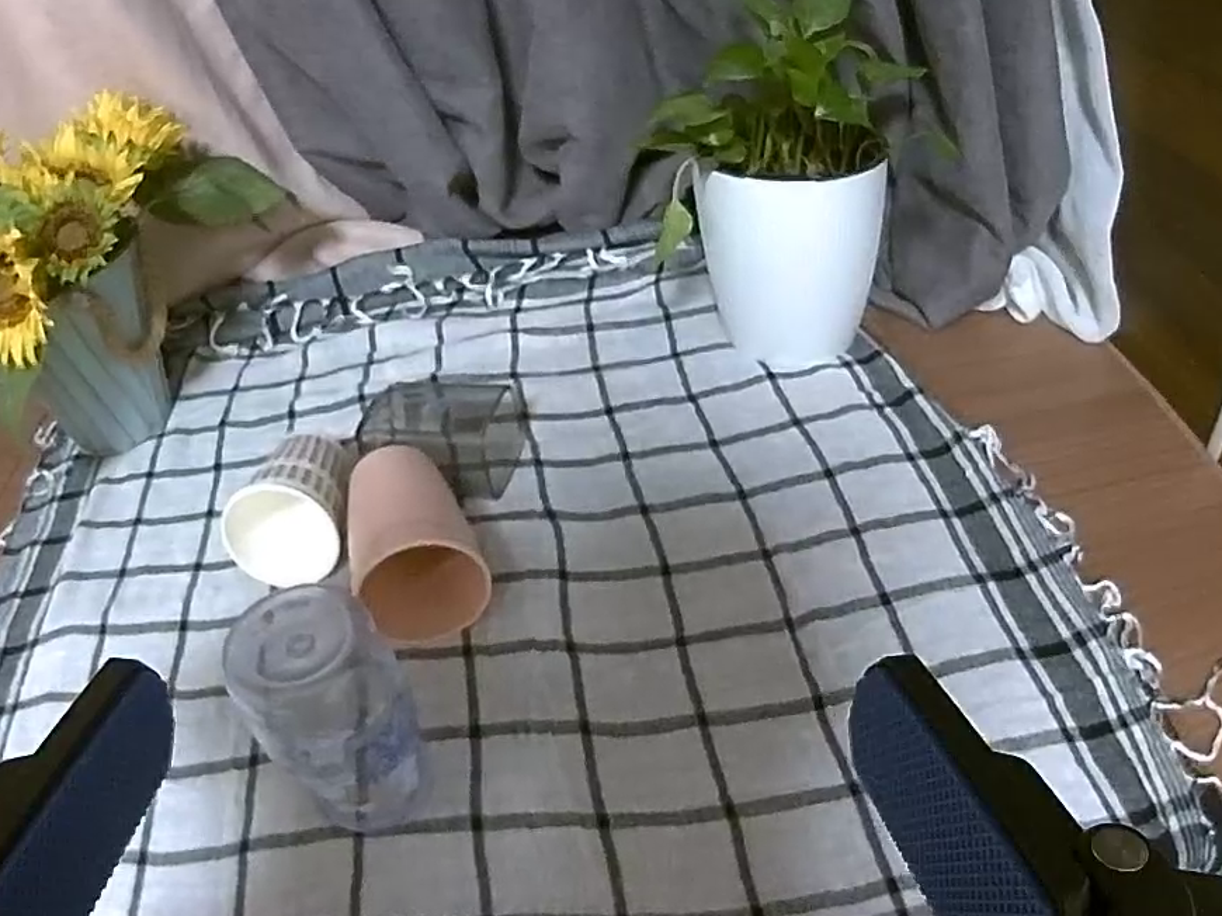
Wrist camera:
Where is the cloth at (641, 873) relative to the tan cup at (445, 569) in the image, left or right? Right
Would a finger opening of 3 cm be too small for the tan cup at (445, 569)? Yes
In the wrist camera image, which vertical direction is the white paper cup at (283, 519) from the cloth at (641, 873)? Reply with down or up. Up
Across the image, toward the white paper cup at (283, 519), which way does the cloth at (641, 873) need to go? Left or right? Left
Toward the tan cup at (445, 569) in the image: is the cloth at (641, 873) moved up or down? Up
